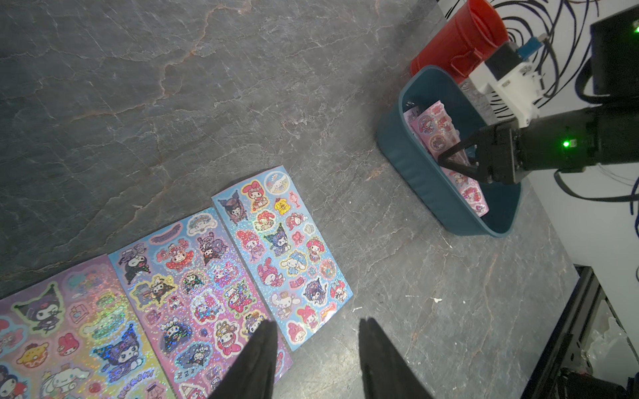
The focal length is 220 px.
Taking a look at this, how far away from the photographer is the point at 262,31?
0.31 metres

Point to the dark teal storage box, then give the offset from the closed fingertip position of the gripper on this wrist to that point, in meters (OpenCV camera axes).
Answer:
(414,166), offset (0.136, -0.097, 0.214)

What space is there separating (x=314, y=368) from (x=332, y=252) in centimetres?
11.4

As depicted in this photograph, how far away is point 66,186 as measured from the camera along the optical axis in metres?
0.19

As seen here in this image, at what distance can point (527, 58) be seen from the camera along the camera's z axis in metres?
0.26

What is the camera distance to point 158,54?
0.24 meters

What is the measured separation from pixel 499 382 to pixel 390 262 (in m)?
0.24

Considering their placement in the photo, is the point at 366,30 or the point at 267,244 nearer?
the point at 267,244

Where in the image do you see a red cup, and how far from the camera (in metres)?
[463,41], 0.344 metres

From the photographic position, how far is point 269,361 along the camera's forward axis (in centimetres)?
8.0

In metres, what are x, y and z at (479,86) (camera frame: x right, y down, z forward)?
(0.201, -0.134, 0.275)

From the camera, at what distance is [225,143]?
0.25 meters

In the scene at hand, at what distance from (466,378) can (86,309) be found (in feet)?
1.42

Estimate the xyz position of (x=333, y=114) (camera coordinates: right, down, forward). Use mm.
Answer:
(24, -119, 325)

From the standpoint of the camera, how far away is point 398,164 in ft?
1.07

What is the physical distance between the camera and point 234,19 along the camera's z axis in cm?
29.6

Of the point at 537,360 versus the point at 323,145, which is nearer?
the point at 323,145

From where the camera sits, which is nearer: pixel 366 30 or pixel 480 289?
pixel 480 289

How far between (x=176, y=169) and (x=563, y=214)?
0.77 meters
